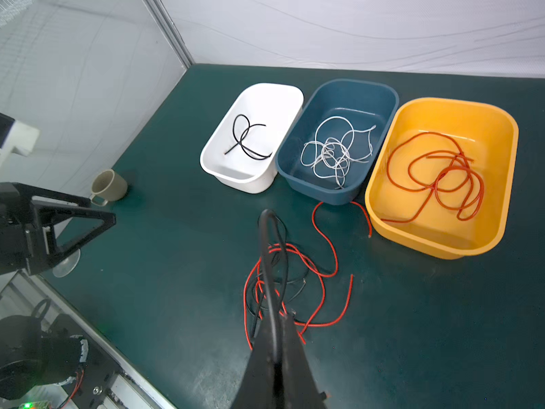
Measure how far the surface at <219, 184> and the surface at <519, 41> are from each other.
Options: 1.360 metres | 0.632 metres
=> 0.632 metres
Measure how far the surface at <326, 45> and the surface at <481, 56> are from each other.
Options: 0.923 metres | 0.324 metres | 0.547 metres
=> 0.324 metres
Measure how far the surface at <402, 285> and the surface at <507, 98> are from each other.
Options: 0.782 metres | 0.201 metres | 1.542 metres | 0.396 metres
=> 0.396 metres
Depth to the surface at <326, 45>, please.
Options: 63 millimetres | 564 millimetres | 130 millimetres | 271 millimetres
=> 564 millimetres
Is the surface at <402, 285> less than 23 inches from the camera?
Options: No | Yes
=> Yes
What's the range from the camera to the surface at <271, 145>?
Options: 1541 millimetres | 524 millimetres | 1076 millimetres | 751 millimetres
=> 524 millimetres
